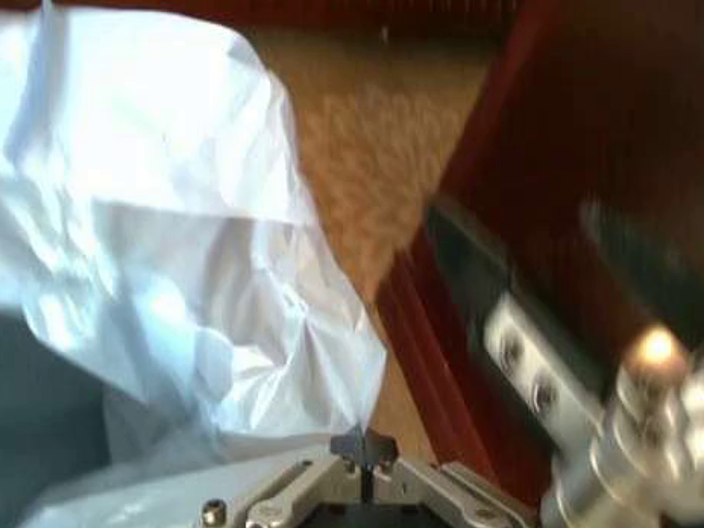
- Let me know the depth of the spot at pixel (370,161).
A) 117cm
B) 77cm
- B
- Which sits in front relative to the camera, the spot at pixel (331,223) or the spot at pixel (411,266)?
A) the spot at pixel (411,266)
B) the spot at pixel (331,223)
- A
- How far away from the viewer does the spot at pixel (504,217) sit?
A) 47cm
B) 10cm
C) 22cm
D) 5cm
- A
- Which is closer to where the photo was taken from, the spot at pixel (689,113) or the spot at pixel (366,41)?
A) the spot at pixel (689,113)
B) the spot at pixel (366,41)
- A
